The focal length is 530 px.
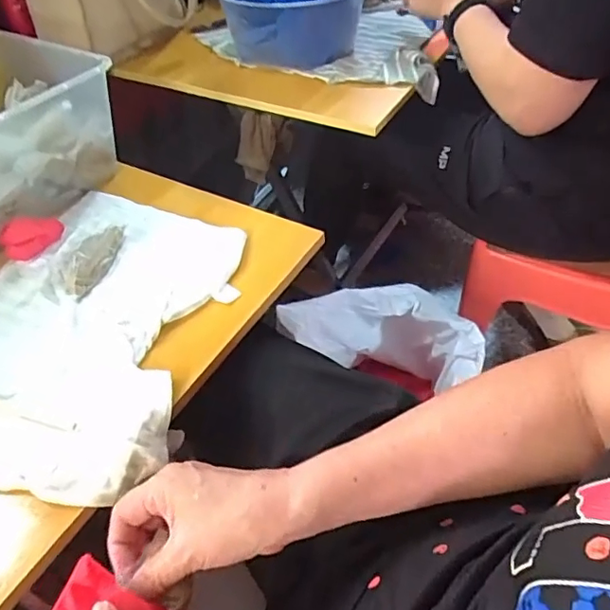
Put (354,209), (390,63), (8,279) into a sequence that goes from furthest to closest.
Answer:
(354,209) > (390,63) > (8,279)

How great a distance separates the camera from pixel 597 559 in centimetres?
20.9

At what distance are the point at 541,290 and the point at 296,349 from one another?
0.43 meters

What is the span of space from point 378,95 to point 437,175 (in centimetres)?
14.1

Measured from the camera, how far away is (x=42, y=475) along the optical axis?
15.93 inches

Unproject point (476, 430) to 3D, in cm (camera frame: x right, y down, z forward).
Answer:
(11.0, 7.9, 35.2)

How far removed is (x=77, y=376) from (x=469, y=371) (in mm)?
515

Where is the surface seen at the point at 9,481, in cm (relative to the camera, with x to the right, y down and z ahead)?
(-21.6, 12.8, 40.7)

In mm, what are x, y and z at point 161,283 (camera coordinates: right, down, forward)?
(-142, -23, 528)

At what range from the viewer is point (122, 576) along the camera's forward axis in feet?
1.16

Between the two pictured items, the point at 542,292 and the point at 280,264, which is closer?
the point at 280,264

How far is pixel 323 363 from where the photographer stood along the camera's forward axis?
1.698 feet

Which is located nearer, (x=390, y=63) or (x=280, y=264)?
(x=280, y=264)

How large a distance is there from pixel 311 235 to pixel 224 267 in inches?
4.06

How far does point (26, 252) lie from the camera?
551 mm

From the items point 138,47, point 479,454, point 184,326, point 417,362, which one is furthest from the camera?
point 417,362

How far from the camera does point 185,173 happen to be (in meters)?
1.05

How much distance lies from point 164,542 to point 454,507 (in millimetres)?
193

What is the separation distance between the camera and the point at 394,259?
1272 millimetres

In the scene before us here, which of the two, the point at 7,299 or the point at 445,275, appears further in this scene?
the point at 445,275

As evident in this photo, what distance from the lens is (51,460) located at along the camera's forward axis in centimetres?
41.1

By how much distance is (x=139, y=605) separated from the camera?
1.125ft

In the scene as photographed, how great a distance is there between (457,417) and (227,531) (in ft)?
0.53
